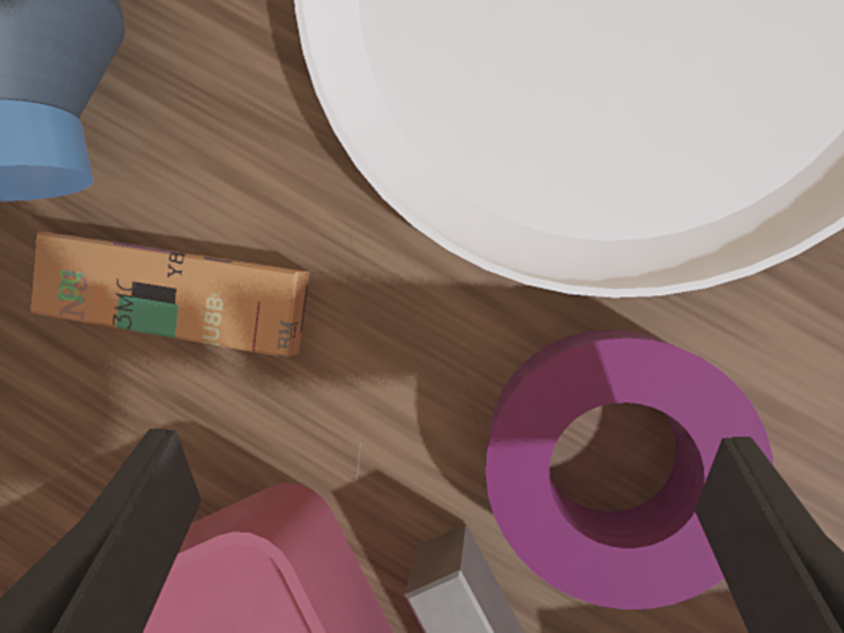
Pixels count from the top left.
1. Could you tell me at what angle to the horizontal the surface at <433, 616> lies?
around 0°
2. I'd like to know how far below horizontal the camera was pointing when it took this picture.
around 81°
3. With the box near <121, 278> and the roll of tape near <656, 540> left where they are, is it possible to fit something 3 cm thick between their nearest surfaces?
yes
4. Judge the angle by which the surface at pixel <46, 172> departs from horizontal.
around 90°
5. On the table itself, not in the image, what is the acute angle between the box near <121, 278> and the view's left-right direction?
around 9°
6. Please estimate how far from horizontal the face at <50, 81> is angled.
around 80°
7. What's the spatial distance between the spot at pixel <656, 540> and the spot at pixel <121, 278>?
around 14 cm
